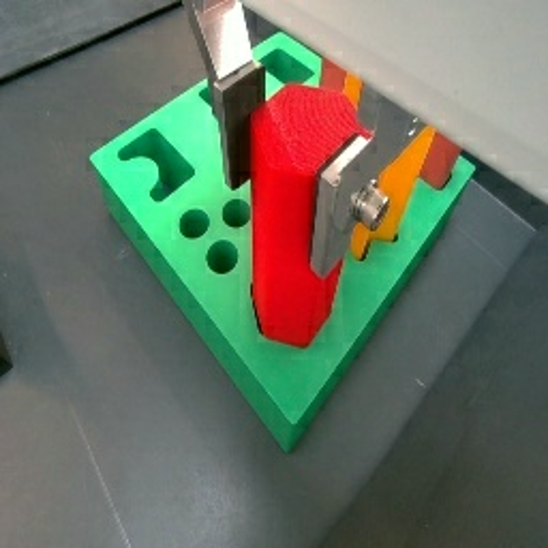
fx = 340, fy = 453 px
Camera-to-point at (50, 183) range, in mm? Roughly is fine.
It's about 327 millimetres away.
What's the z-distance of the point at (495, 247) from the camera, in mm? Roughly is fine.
About 305 millimetres.
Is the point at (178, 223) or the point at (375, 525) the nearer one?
The point at (375, 525) is nearer.
